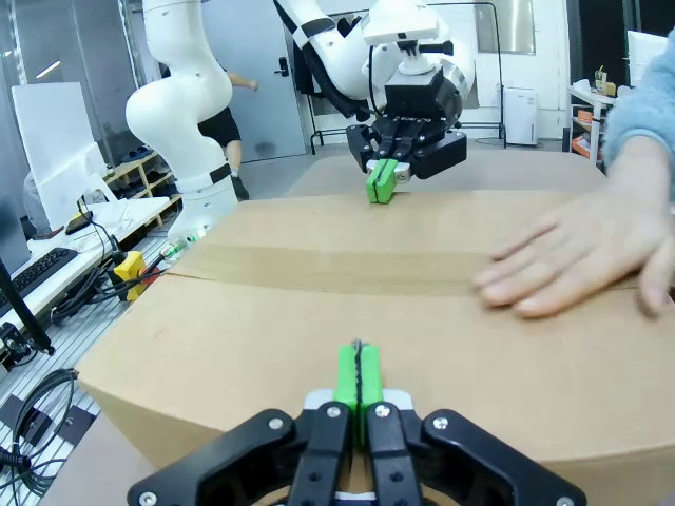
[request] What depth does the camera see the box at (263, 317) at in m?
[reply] 0.197
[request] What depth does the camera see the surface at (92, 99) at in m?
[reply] 2.412
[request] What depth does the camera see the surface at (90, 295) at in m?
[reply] 0.675
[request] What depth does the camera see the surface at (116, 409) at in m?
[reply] 0.166
